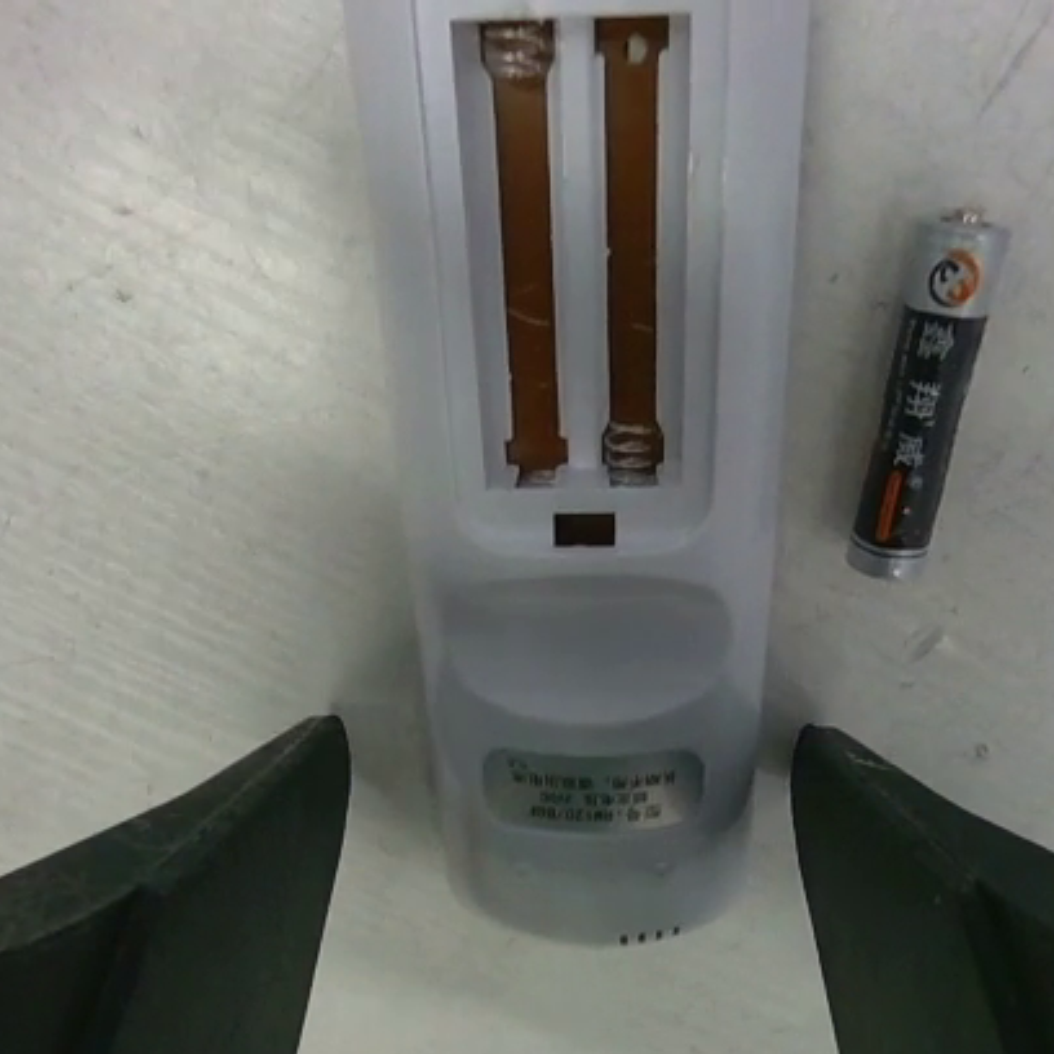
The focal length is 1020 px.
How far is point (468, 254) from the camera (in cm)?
10.2
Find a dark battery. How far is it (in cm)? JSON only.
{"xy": [957, 264], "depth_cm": 11.1}
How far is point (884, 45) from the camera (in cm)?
10.6
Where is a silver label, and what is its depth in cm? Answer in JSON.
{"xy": [536, 789], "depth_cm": 12.8}
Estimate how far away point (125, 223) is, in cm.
11.8
